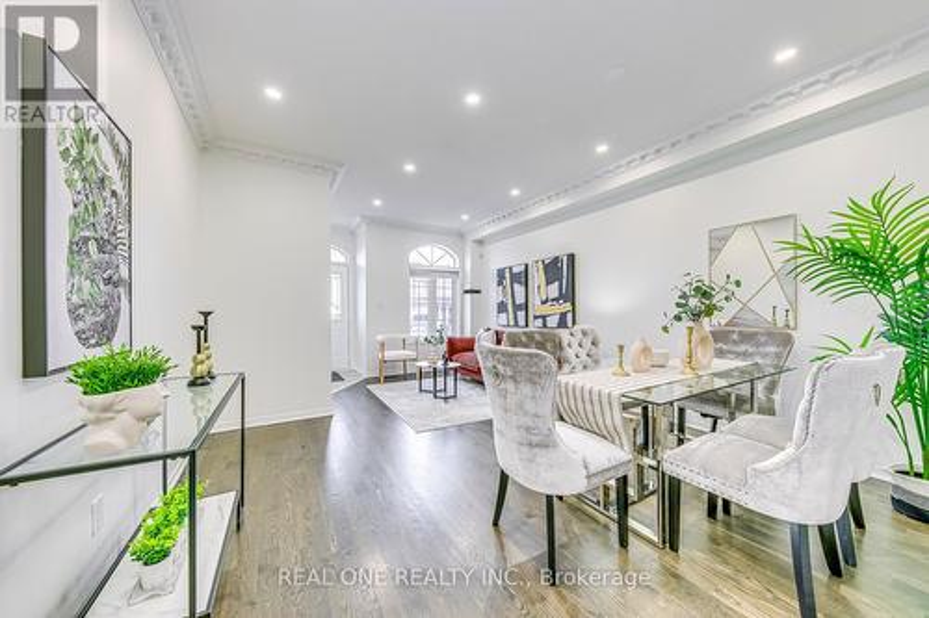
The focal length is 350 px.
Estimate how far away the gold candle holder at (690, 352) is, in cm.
241.2
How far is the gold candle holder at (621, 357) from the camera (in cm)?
230.1
